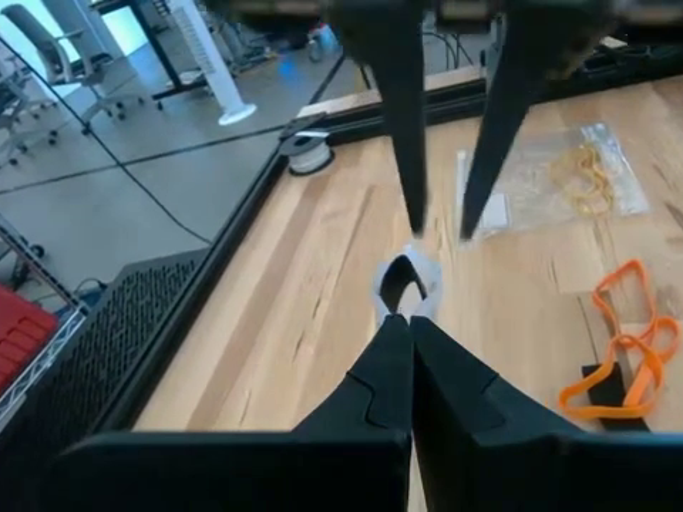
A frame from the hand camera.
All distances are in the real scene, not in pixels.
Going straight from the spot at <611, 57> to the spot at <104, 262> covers 243.0 cm.
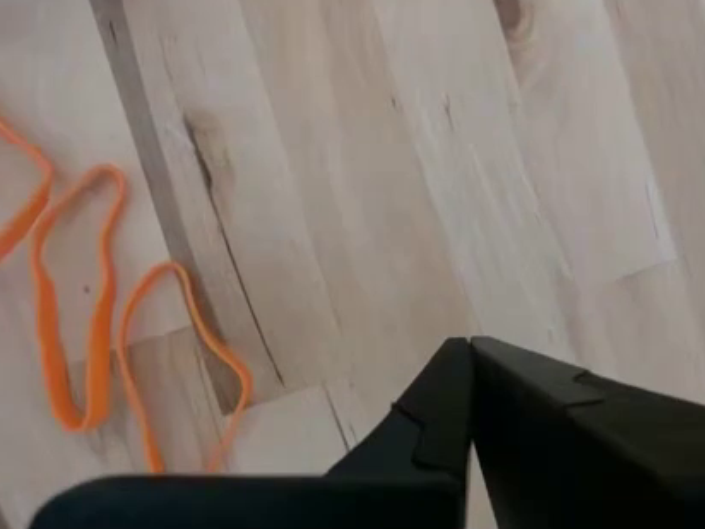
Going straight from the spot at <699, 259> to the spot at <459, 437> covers 18.8 cm.
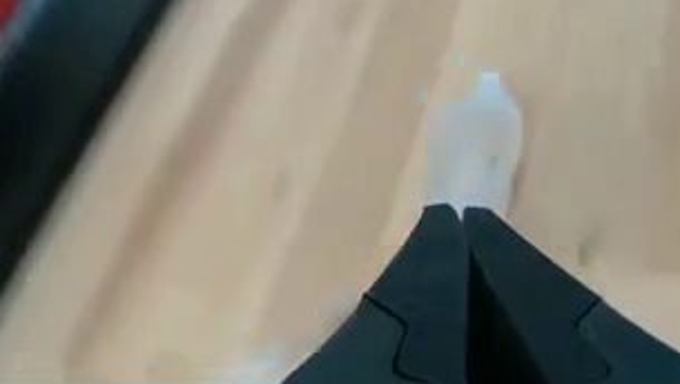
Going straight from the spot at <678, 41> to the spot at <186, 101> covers 23.4 cm.
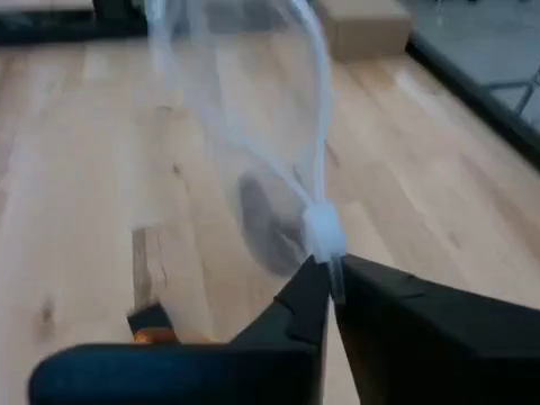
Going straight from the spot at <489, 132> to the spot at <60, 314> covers 40.9 cm.
